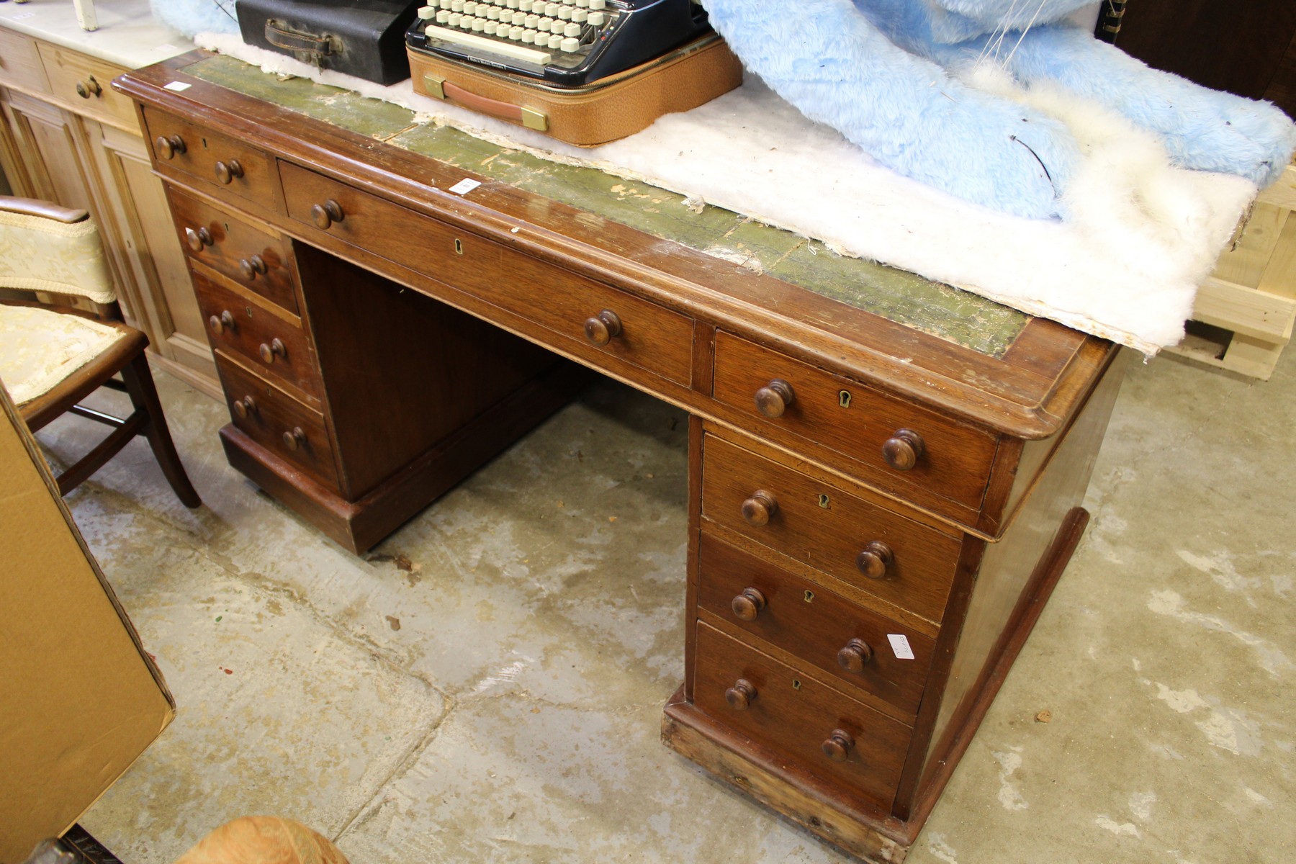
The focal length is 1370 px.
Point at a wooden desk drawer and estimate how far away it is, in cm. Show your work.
Location: (499, 276)
Opposite edges: (285, 183), (690, 358)
Size in the image = √((690 - 285)² + (358 - 183)²) = 441 px
Actual size ≈ 56.4 cm
Distance from the camera = focal length × actual size / size in the image = 1370 × 56.4 / 441 = 175.2 cm
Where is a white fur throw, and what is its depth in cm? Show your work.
Location: (911, 220)
Opposite edges: (204, 42), (1215, 259)
Size in the image = √((1215 - 204)² + (259 - 42)²) = 1034 px
Actual size ≈ 125.6 cm
Distance from the camera = focal length × actual size / size in the image = 1370 × 125.6 / 1034 = 166.4 cm
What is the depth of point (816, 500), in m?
1.658
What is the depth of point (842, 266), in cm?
164.1
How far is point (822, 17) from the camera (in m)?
1.707
